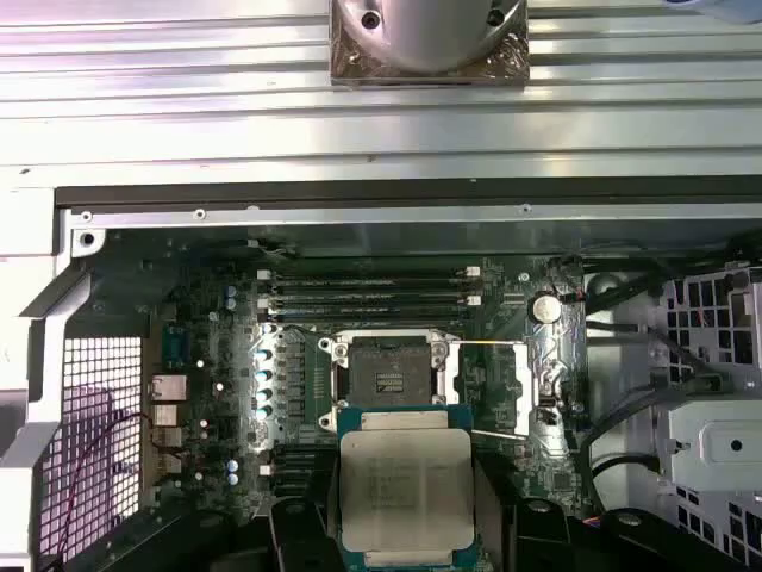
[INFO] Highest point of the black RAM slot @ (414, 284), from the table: 0.031 m.
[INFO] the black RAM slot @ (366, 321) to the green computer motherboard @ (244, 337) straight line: 0.090 m.
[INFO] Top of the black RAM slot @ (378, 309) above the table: 0.018 m.
